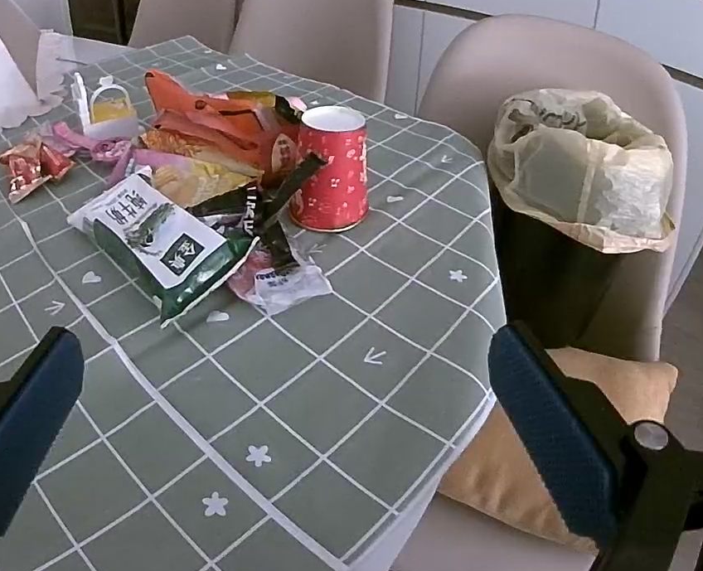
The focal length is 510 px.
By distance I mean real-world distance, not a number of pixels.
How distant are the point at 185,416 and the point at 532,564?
1.565 feet

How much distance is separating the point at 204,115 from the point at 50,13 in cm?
206.0

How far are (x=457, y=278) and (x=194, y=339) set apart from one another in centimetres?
19.4

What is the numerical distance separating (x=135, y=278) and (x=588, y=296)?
510 mm

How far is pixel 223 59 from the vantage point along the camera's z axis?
0.707 metres

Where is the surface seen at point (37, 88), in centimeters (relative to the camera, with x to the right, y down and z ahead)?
(-43.9, -26.5, 57.8)

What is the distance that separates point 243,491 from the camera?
248mm

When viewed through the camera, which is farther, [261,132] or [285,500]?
[261,132]

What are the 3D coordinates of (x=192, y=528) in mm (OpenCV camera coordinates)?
(-74, 126, 228)

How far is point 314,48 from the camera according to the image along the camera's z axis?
42.50 inches

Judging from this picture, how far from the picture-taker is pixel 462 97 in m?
0.633

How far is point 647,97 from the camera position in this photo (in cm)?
57.8

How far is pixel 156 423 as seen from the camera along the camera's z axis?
0.882 feet

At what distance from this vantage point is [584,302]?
23.38 inches

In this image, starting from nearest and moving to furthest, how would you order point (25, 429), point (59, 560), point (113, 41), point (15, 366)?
1. point (25, 429)
2. point (59, 560)
3. point (15, 366)
4. point (113, 41)

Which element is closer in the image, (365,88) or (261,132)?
(261,132)

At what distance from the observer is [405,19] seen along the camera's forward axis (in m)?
1.141
